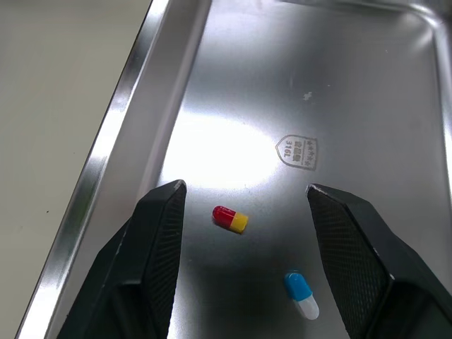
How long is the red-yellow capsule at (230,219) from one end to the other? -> 1.8 cm
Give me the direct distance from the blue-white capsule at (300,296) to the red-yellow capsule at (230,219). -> 4.8 cm
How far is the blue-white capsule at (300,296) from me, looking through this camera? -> 12.6 cm
